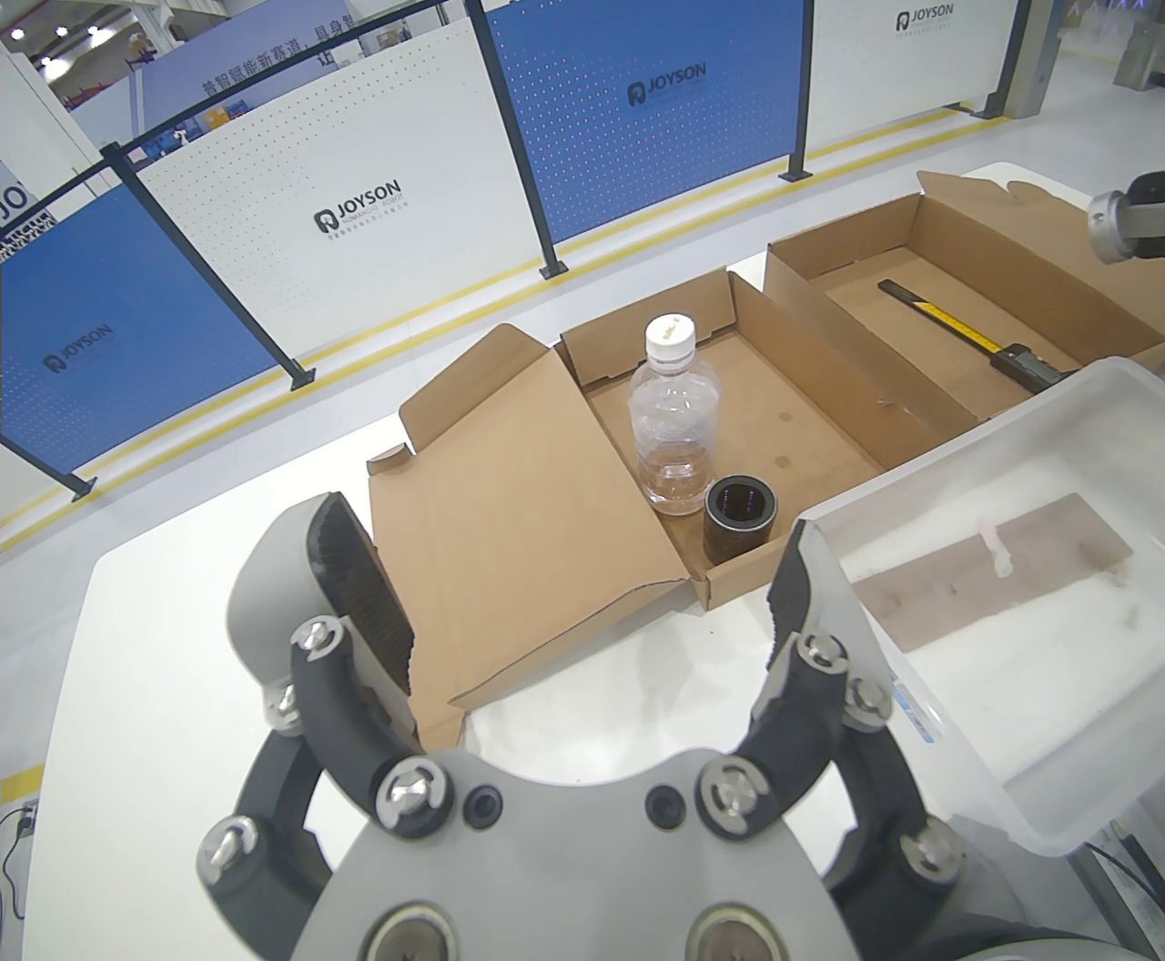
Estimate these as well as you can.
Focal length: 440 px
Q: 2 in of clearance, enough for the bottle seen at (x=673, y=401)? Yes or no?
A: No
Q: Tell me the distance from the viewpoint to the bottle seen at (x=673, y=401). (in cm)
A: 29.6 cm
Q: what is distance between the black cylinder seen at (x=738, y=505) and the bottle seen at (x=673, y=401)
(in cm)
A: 10.2 cm
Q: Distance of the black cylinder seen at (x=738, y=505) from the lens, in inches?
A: 13.3 in
